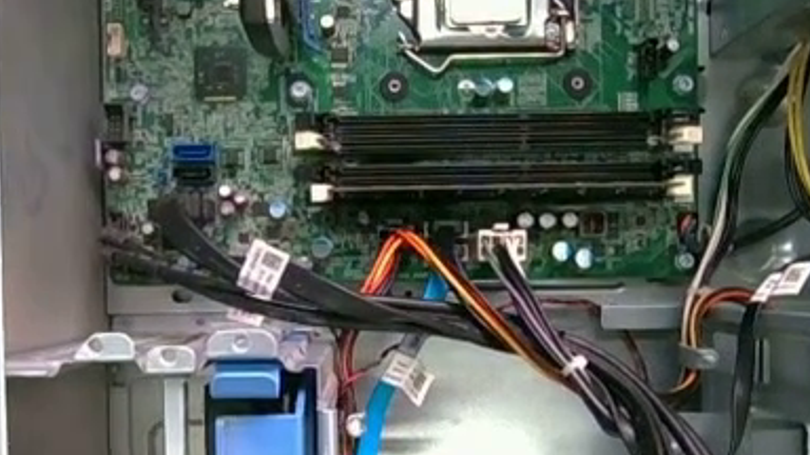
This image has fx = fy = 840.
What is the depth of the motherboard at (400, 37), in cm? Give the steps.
Actual size ≈ 24.3 cm
Opposite edges: (104, 37), (695, 37)
Apparent size = 695 - 104 = 591 px
Distance from the camera = focal length · actual size / apparent size = 840 · 24.3 / 591 = 34.5 cm
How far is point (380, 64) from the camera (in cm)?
34.3
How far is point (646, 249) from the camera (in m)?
0.34
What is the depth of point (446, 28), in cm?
33.8
